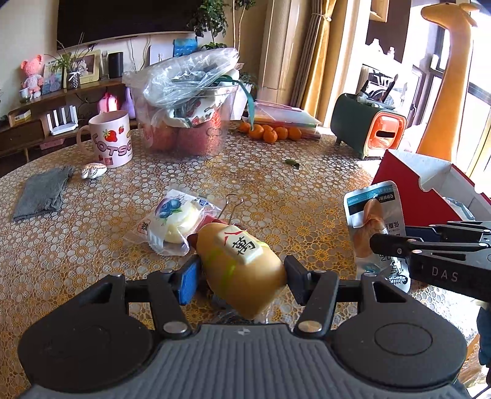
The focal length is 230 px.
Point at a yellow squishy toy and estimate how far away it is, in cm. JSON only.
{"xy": [242, 267], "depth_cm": 12.4}
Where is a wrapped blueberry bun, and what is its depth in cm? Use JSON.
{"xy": [175, 221], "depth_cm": 24.4}
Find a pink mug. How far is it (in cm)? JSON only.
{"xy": [110, 142], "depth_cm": 35.6}
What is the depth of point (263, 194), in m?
0.369
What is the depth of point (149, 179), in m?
0.371
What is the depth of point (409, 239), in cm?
14.2
